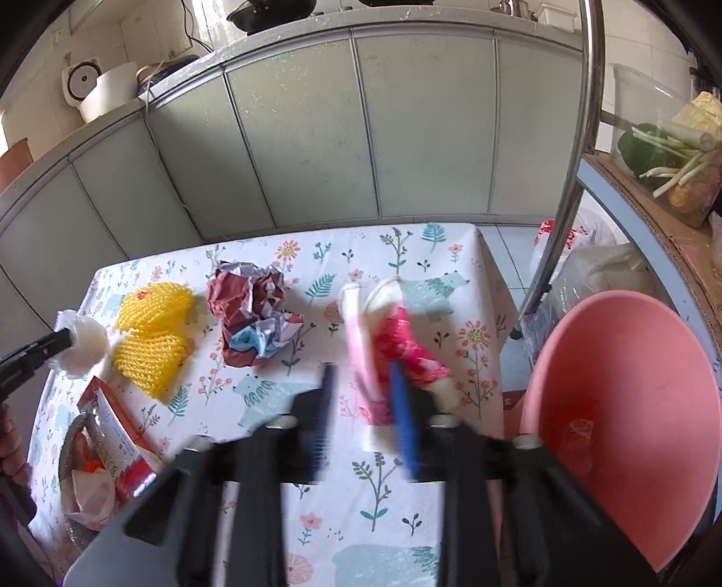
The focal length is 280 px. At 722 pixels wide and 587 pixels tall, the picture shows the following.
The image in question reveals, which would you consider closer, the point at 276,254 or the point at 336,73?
the point at 276,254

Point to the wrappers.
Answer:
(113, 434)

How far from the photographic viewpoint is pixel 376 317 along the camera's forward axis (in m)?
0.127

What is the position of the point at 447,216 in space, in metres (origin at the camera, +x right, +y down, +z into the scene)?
(0.309, -0.294, 0.947)

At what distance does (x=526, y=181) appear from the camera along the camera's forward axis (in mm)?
782

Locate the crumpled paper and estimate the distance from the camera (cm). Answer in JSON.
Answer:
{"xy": [253, 312], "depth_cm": 15.5}

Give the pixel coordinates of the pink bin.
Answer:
(632,429)

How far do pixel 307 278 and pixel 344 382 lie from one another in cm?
9.1

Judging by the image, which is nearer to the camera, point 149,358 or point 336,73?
point 149,358

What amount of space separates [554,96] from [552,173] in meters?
0.289

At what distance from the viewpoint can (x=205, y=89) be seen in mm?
585

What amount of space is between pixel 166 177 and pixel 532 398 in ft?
3.966

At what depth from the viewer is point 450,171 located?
80.6 centimetres

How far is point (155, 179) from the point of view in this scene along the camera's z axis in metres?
0.750

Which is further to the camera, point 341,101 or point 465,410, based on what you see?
point 341,101

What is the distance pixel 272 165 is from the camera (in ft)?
2.693

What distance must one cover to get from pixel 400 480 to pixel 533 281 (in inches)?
21.82

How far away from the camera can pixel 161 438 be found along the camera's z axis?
14.2 centimetres

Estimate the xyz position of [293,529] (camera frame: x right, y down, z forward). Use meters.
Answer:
(-0.036, 0.121, 0.104)

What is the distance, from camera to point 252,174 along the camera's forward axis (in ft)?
2.778

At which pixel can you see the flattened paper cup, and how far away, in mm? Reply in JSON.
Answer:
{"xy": [384, 343], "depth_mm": 122}
